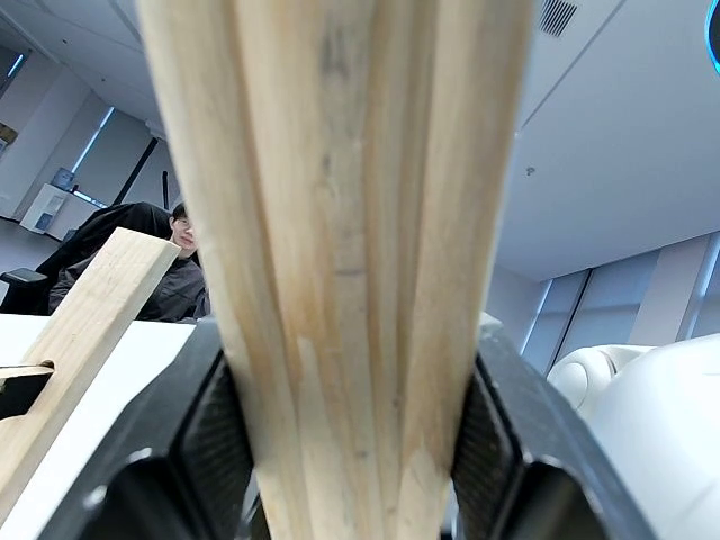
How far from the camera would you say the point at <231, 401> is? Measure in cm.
6.7
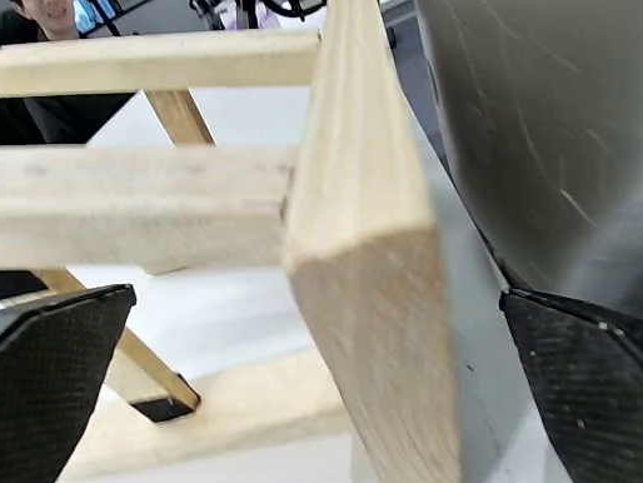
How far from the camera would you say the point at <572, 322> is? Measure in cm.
7.5
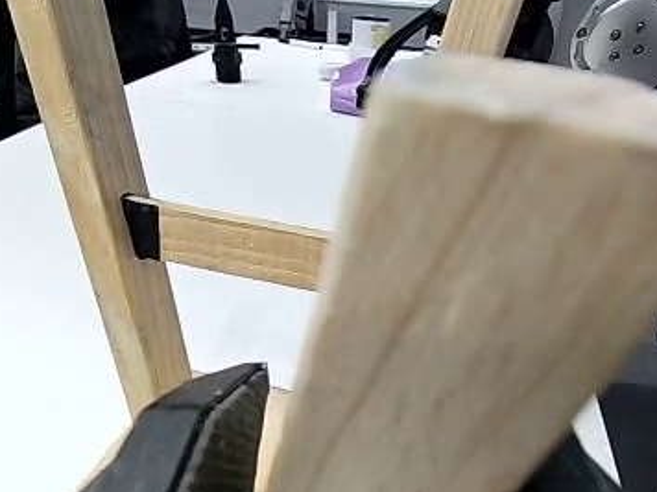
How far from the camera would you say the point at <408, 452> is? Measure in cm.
6.0
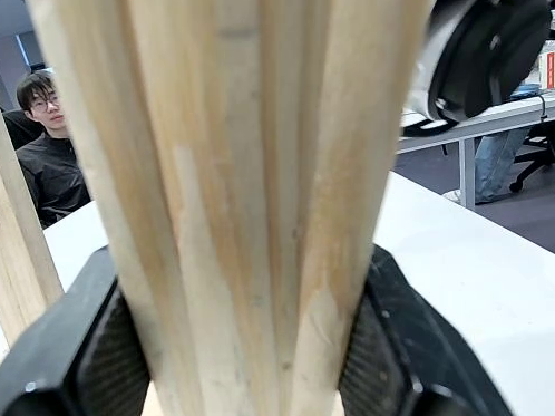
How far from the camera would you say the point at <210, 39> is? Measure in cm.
7.8
